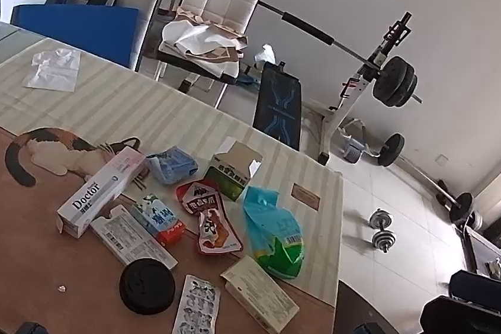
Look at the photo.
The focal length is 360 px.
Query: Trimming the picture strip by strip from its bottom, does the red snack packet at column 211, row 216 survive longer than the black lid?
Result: yes
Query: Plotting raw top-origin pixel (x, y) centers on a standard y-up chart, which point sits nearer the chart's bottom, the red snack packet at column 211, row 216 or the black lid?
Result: the red snack packet
